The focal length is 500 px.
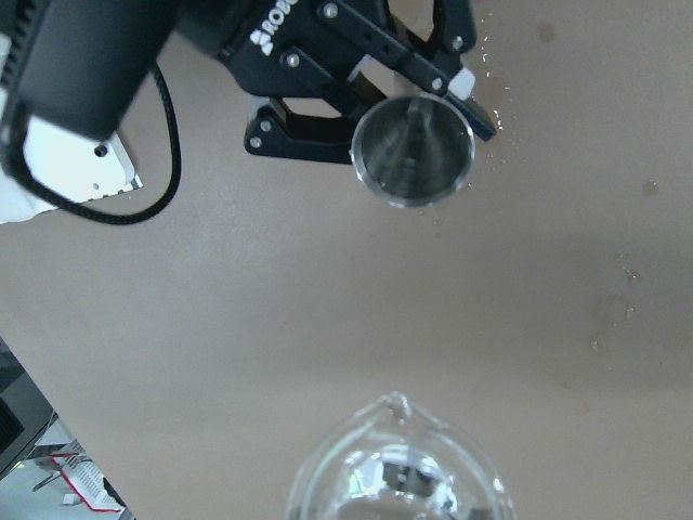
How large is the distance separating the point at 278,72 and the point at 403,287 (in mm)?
302

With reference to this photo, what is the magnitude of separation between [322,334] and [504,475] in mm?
272

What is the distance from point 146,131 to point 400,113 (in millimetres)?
341

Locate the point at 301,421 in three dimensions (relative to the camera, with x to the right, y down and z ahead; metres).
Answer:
(-0.056, 0.199, 0.609)

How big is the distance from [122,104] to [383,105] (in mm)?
88

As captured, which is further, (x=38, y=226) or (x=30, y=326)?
(x=30, y=326)

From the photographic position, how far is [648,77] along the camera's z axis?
0.347 meters

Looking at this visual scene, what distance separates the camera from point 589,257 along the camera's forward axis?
422mm

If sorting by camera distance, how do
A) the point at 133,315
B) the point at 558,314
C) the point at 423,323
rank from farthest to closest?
the point at 133,315 > the point at 423,323 > the point at 558,314

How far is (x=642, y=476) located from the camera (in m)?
0.530

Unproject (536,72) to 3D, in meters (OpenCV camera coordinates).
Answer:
(0.136, -0.135, 0.361)

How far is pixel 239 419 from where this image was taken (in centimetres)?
63.2

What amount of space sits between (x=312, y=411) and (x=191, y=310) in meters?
0.185

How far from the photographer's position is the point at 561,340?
0.470 m

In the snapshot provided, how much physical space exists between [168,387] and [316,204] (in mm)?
340

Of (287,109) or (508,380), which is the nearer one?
(287,109)

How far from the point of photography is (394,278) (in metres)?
0.476

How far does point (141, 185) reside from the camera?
0.487m

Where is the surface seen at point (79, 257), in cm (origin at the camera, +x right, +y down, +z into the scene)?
(-29.7, -0.1, 55.4)

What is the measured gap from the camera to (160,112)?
44.4 centimetres

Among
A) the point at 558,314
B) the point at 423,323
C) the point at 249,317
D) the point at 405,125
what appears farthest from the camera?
the point at 249,317

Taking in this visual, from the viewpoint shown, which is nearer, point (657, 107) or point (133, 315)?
point (657, 107)

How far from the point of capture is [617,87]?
0.354 metres
